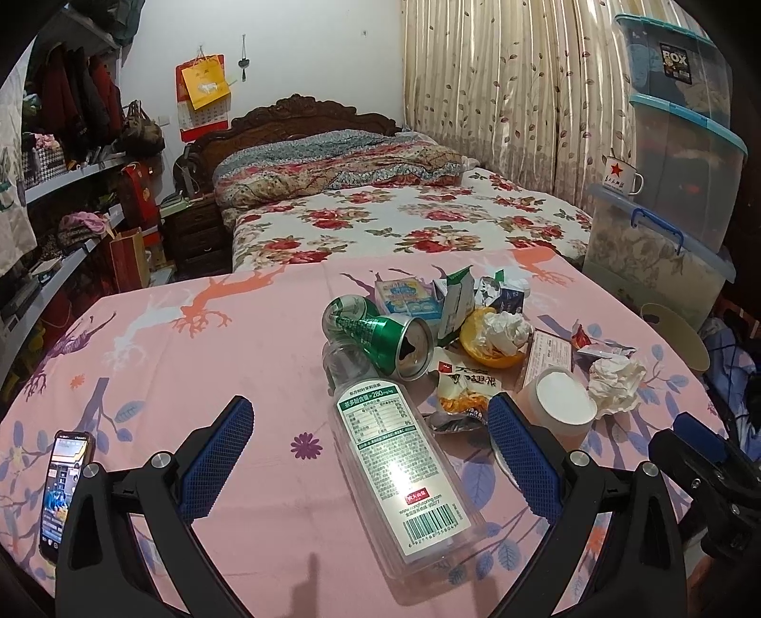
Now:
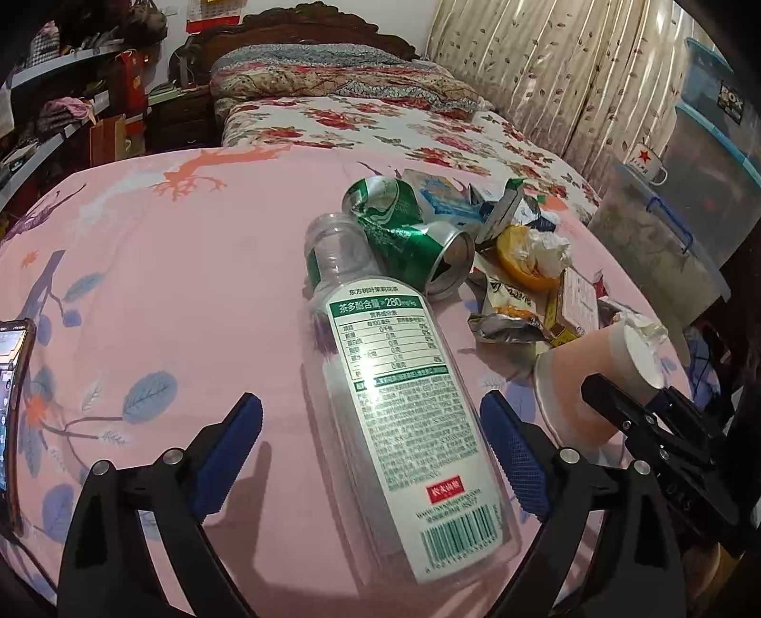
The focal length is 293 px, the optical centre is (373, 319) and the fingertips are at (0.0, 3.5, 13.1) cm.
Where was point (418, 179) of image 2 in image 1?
[385, 290]
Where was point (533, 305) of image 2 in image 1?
[499, 384]
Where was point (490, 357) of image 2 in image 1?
[449, 443]
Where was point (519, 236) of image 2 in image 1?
[480, 321]
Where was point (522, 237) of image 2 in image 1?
[482, 322]
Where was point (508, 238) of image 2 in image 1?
[473, 324]
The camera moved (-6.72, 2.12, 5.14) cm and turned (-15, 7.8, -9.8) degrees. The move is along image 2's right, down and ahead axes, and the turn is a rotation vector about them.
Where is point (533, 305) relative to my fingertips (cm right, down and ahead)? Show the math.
Match in image 1: (499, 384)
Lens distortion: too large to triangulate
Estimated depth ≈ 24.2 cm
Right of the camera ≈ 14.9 cm
Down from the camera ≈ -1.3 cm
From the fingertips = (right, down, depth) - fingertips = (14.9, -1.3, 24.2) - (0.0, 3.5, 13.1) = (14.9, -4.8, 11.1) cm
Is that point where the fingertips would close? no
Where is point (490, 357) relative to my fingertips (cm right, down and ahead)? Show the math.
Match in image 1: (449, 443)
Lens distortion: small
Without the rotation = (449, 443) rotated by (15, -7.8, 9.8) degrees = (390, 365)
Shift in x = 390 - 490 = -100 px
Pixels from centre = 390 - 373 = 17 px
Depth = (focal length * move right - pixels from centre * move ahead) / shift = (293 * (-6.72) - 17 * 5.14) / (-100) = (-1968.96 - 87.38) / (-100) = -2056.34 / (-100) = 20.6 cm
Right of the camera ≈ 8.8 cm
Down from the camera ≈ 2.8 cm
From the fingertips = (right, down, depth) - fingertips = (8.8, 2.8, 20.6) - (0.0, 3.5, 13.1) = (8.8, -0.7, 7.5) cm
Is that point where the fingertips would close? no
